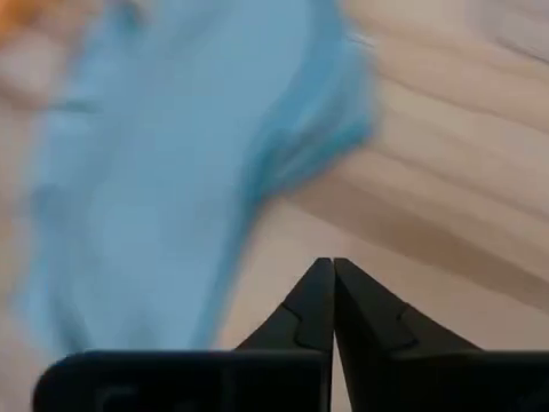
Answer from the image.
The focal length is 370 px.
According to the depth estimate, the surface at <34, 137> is 315mm from the camera.
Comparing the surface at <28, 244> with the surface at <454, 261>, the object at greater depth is the surface at <28, 244>.
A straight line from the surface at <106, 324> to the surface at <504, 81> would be 277mm long.
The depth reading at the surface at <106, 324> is 249mm.
